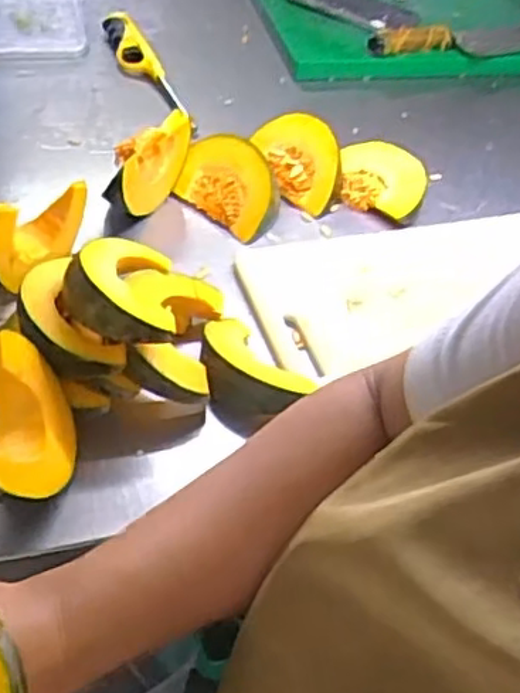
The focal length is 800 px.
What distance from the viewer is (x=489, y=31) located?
1.178 metres

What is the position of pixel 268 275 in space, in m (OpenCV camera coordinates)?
(0.007, -0.066, 0.750)

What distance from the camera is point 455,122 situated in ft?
3.413

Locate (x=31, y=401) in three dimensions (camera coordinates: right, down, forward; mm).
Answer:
(-158, 38, 545)

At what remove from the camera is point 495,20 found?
1.243m

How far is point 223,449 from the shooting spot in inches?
23.64

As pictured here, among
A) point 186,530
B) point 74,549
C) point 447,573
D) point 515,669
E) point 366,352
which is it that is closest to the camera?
point 515,669

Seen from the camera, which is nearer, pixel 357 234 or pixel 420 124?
pixel 357 234

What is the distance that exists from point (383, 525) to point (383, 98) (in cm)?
87.5

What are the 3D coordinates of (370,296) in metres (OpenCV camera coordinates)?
(0.099, -0.045, 0.733)

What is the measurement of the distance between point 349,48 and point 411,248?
417 millimetres

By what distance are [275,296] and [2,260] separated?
24.1cm

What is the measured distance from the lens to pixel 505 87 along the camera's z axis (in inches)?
44.30

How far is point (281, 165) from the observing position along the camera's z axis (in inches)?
33.71

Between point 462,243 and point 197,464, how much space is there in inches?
14.46

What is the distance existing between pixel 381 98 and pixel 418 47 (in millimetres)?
102

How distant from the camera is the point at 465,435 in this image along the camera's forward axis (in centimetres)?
28.8

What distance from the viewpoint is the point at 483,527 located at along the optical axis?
9.71 inches

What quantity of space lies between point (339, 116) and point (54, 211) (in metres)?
0.459

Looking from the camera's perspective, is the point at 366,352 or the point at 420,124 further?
the point at 420,124

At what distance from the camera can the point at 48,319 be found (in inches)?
23.14

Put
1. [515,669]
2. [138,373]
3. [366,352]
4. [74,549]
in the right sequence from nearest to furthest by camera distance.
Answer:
1. [515,669]
2. [74,549]
3. [138,373]
4. [366,352]

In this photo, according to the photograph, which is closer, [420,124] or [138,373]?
[138,373]
